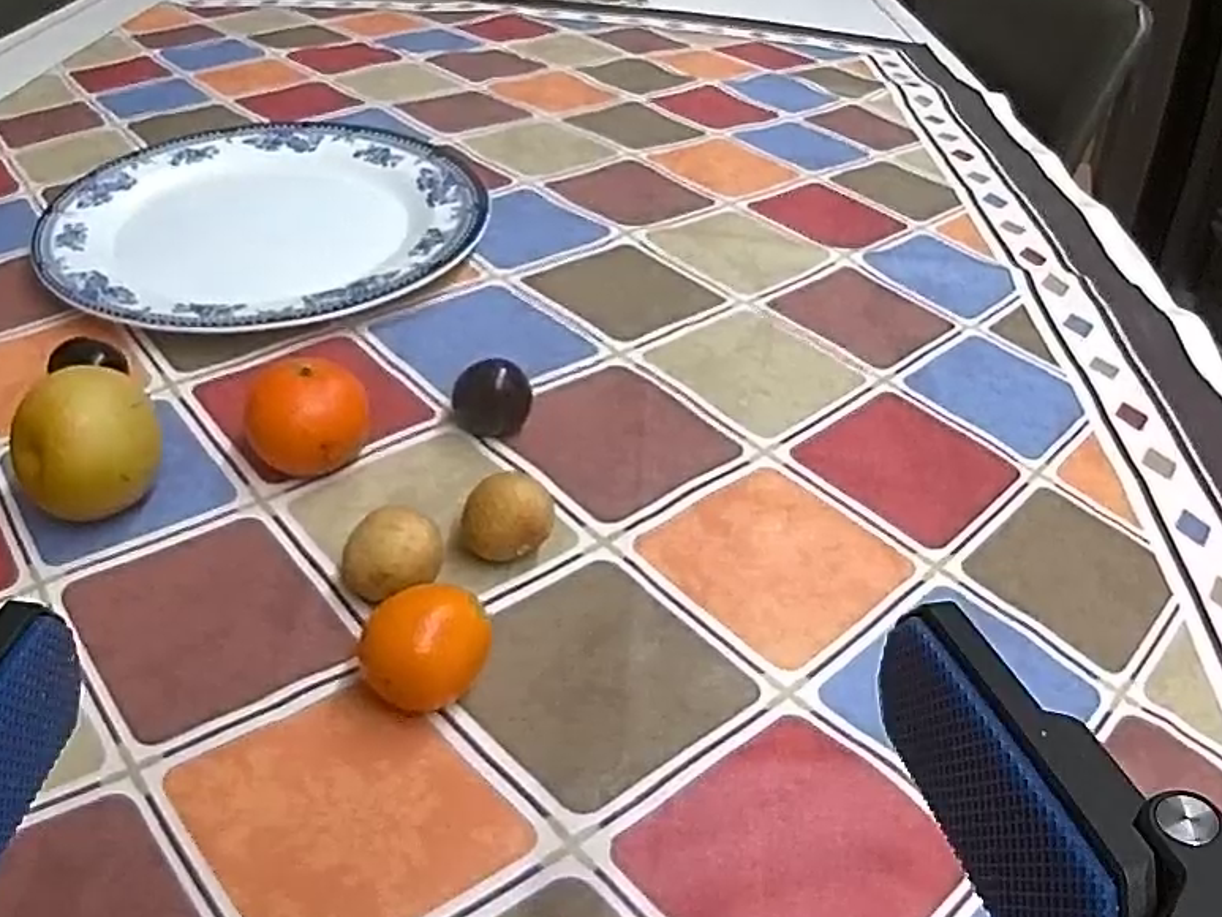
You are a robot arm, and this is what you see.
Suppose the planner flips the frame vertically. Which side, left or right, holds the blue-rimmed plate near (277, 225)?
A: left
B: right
A
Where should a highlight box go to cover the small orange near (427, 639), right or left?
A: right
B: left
B
